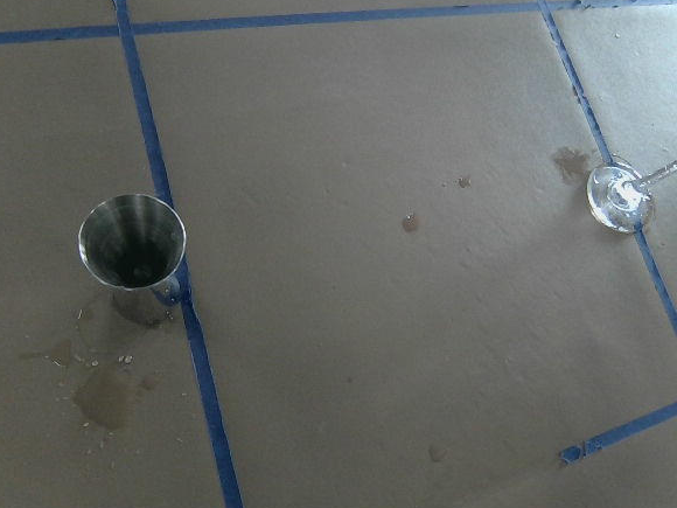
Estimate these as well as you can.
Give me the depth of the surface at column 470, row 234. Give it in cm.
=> about 45 cm
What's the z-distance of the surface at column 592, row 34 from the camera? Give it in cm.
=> about 55 cm
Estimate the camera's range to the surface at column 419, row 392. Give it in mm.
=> about 396 mm
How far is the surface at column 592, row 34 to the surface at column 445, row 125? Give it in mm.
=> about 220 mm
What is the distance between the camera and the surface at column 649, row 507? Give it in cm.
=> about 42 cm
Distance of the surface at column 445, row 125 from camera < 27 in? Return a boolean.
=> true
